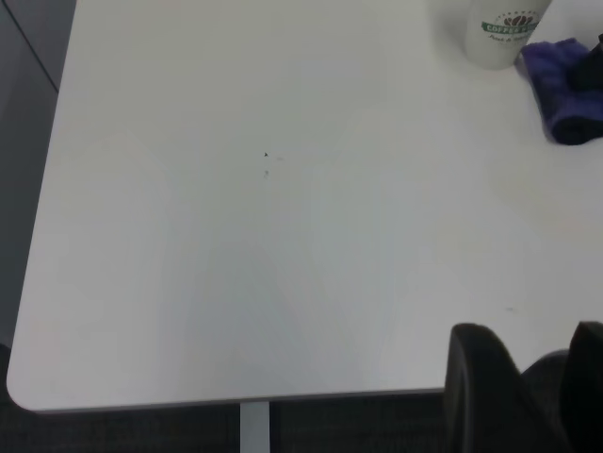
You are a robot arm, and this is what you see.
* **pixel (314, 191) vs pixel (417, 14) closest:** Pixel (314, 191).
* **true distance pixel (92, 98) to pixel (333, 134):** 24.4 centimeters.
* **straight-line distance pixel (317, 96) to pixel (417, 14):** 15.4 centimeters.
* **pixel (351, 269) → pixel (314, 191) length:** 8.5 centimeters.
* **measured depth of pixel (333, 134):** 55.6 centimeters.
